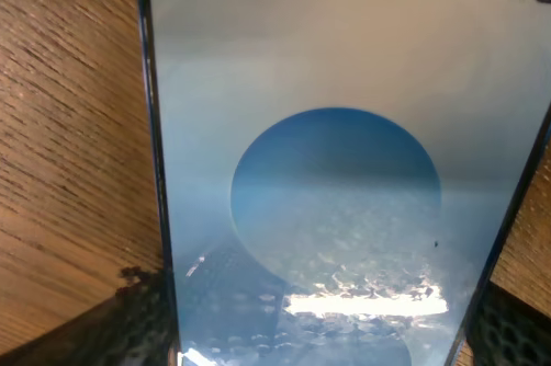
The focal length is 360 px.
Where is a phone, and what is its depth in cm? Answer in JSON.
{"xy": [356, 90], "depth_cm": 6.4}
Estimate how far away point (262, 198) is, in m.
0.07
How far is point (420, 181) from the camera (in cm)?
7.2
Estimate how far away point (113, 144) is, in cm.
7.9
